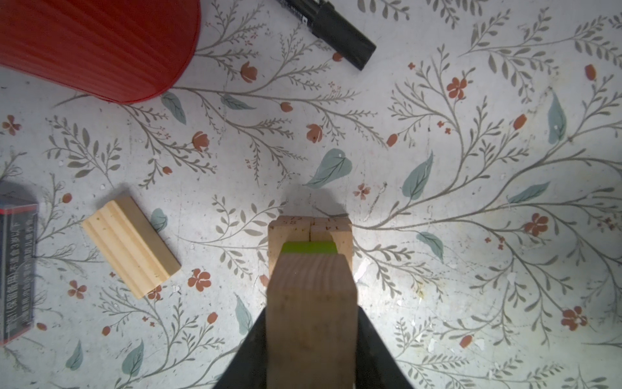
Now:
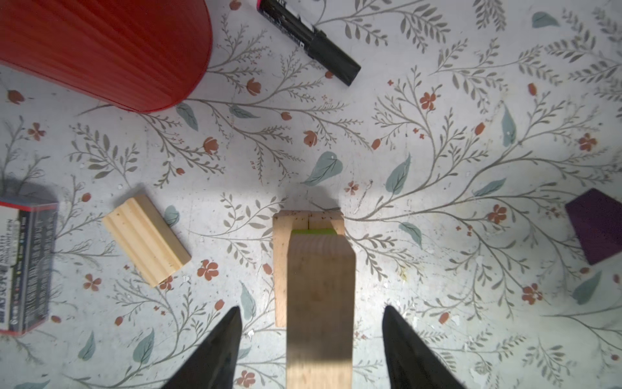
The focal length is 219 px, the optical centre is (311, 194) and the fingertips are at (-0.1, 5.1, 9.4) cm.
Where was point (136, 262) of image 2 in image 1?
[119, 271]
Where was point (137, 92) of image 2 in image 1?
[116, 82]
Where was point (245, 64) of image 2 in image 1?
[238, 45]
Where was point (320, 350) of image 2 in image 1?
out of view
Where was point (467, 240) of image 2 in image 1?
[498, 254]
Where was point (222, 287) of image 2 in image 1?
[215, 298]
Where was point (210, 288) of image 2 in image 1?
[202, 300]
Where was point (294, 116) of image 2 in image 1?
[296, 107]
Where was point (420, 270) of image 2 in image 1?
[439, 287]
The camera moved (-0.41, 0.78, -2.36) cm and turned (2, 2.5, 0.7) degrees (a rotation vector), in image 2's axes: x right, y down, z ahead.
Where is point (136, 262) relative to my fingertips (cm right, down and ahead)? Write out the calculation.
In image 1: (119, 271)
Lens distortion: small
With the camera's turn undone = (119, 271) rotated by (-2, -2.5, -0.7) degrees = (100, 286)
Disparity in x = 100 - 136 = -36 px
Pixels from centre = 100 - 311 = -211 px
Depth = (focal length * move right - pixels from centre * move ahead) / disparity = (219 * (-0.41) - (-211) * (-2.36)) / (-36) = (-89.79 - 497.96) / (-36) = -587.75 / (-36) = 16.3 cm
Right of the camera ≈ -13.1 cm
Down from the camera ≈ 4.7 cm
Offset = (right, down, depth) - fingertips = (-13.1, 4.7, 16.3) - (-0.1, 5.1, 9.4) = (-13.0, -0.4, 6.9) cm
Between the fingers? no
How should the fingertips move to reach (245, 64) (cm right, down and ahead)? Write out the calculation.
In image 1: (238, 45)
Lens distortion: small
With the camera's turn undone = (238, 45) rotated by (-2, -2.5, -0.7) degrees = (227, 55)
Disparity in x = 227 - 245 = -18 px
Pixels from centre = 227 - 311 = -84 px
Depth = (focal length * move right - pixels from centre * move ahead) / disparity = (219 * (-0.41) - (-84) * (-2.36)) / (-18) = (-89.79 - 198.24) / (-18) = -288.03 / (-18) = 16.0 cm
Right of the camera ≈ -4.9 cm
Down from the camera ≈ -8.9 cm
Offset = (right, down, depth) - fingertips = (-4.9, -8.9, 16.0) - (-0.1, 5.1, 9.4) = (-4.8, -14.0, 6.6) cm
Between the fingers? no
